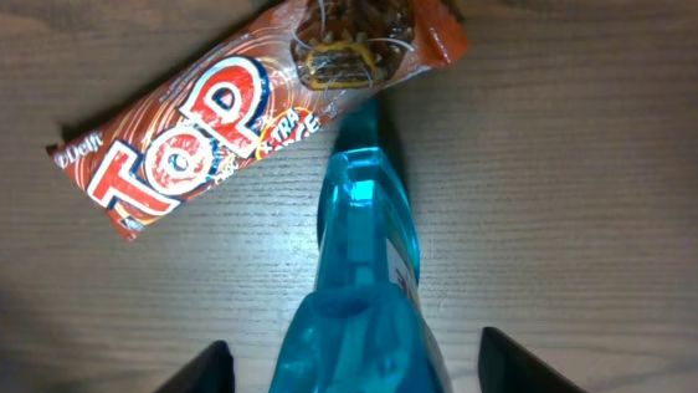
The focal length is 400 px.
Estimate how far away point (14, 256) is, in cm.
20.4
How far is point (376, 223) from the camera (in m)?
0.12
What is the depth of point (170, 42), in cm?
15.9
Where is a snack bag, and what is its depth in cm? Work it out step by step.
Position in the image: (324, 50)
Edges: (227, 40), (285, 146)
Apparent size = √((285 - 227)² + (146 - 40)²) = 121 px
Physical size ≈ 4.3 cm
Depth = focal length × physical size / apparent size = 400 × 4.3 / 121 = 14.2 cm
